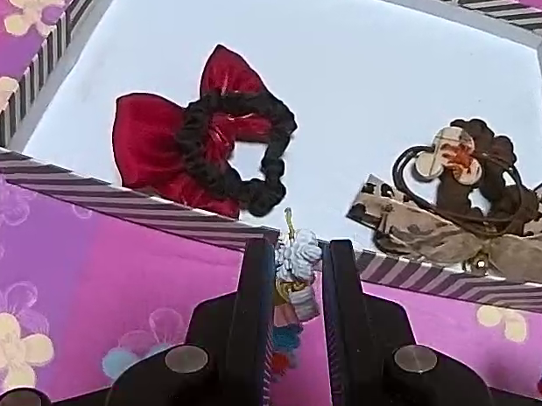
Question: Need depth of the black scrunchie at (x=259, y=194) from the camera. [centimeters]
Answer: Roughly 27.4 centimeters from the viewpoint.

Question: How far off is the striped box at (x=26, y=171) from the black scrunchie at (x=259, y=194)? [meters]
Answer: They're about 0.119 meters apart.

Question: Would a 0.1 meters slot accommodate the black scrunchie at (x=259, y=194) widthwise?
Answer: Yep.

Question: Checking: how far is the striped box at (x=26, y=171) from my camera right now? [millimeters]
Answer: I'd estimate 243 millimeters.

